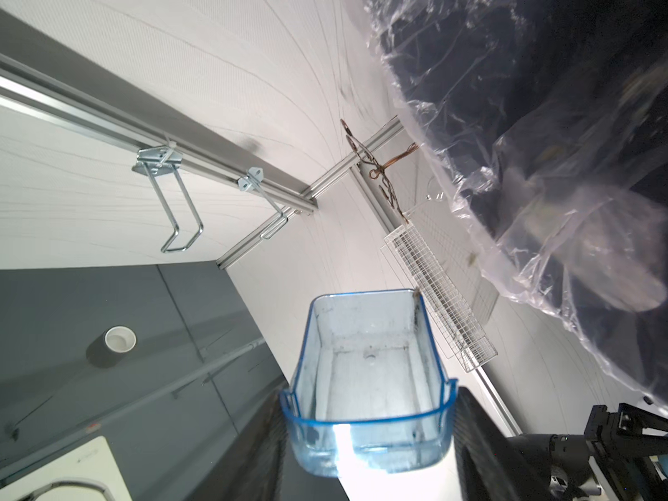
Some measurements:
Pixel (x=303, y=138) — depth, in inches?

26.1 inches

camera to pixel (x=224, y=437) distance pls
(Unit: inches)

96.1 inches

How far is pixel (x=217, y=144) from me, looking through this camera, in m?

0.534 metres

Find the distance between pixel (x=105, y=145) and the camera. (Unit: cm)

41.9 centimetres

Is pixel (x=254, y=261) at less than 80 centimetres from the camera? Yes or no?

no

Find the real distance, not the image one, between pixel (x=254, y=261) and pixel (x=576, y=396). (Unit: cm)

100.7 centimetres

